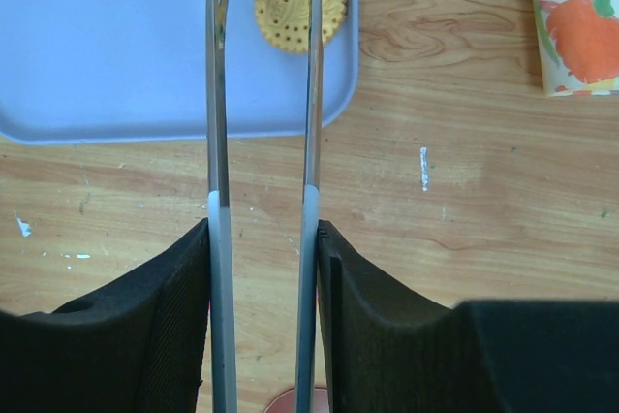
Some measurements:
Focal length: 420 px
Relative to my fingers, the lilac tray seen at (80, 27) is on my left.
Relative to the camera, the lilac tray sits at a depth of 235 millimetres.
